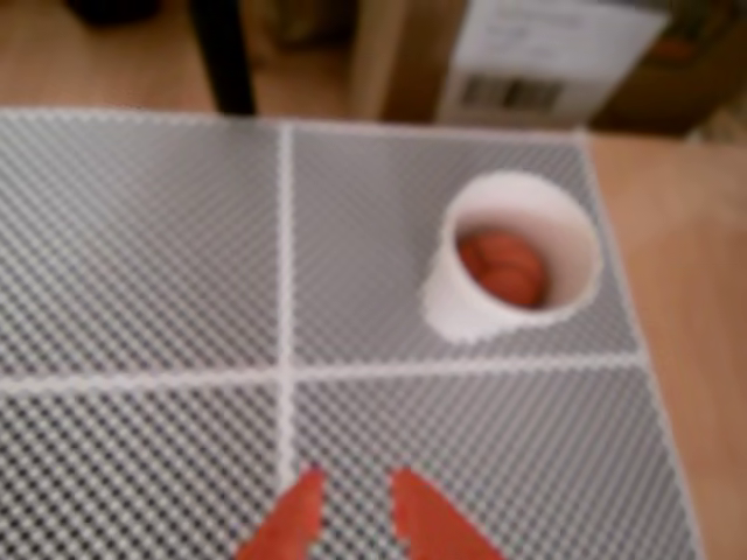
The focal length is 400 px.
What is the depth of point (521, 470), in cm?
27.6
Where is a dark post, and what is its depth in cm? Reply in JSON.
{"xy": [222, 51], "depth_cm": 27.9}
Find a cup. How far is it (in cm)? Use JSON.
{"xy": [467, 305], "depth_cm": 22.5}
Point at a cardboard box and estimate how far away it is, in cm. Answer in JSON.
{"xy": [550, 51], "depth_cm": 43.1}
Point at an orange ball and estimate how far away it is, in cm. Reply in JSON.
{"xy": [503, 268], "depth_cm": 25.1}
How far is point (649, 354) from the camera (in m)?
0.322
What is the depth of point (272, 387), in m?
0.261
